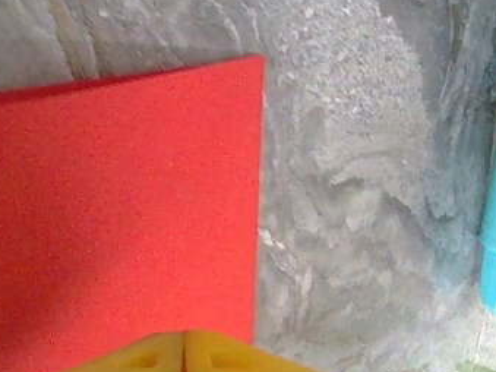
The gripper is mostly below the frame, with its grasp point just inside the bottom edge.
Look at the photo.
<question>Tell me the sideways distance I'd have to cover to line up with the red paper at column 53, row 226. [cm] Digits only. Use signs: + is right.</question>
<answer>-2.4</answer>
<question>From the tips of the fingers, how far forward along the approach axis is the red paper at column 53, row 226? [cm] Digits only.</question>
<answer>2.3</answer>
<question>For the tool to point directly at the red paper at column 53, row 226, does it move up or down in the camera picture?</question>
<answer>up</answer>
